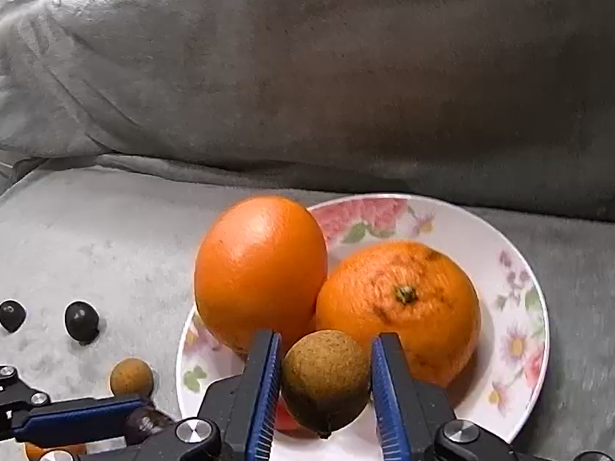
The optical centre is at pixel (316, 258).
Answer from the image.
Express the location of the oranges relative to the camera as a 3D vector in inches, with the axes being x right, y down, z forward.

[1.2, 1.2, 6.9]

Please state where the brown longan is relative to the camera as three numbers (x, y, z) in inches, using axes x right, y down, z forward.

[0.0, 1.7, 4.7]

